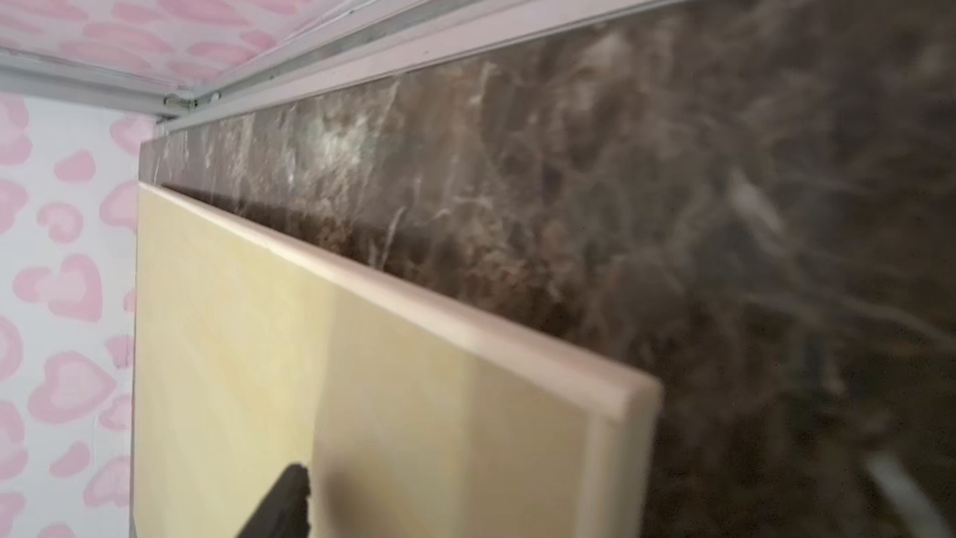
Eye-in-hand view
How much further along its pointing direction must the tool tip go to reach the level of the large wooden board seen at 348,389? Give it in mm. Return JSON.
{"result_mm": 7}

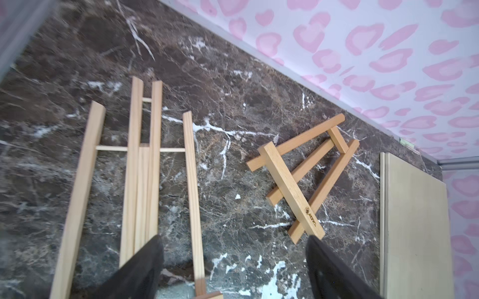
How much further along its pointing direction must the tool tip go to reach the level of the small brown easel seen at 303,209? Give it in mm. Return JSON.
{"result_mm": 159}

